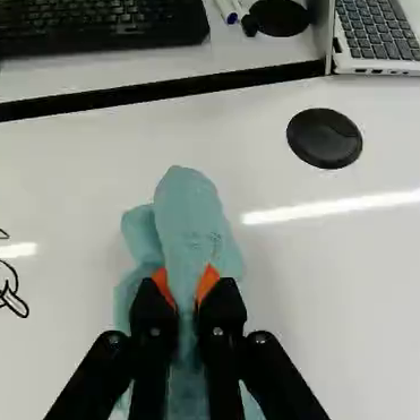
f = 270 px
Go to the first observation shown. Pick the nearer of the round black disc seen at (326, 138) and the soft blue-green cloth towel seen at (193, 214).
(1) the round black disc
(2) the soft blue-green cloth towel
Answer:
2
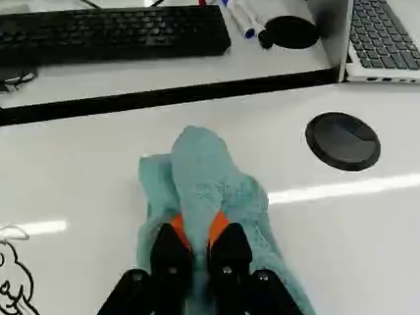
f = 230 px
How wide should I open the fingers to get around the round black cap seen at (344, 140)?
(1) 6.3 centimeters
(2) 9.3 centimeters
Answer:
2
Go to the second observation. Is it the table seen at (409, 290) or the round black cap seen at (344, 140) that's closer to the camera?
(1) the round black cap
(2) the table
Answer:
2
